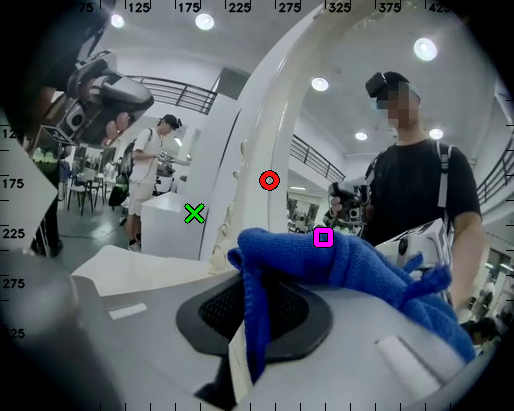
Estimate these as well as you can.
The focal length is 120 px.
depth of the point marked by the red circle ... 16.6cm
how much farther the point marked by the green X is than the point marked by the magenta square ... 96.5cm
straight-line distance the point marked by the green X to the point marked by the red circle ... 104.1cm
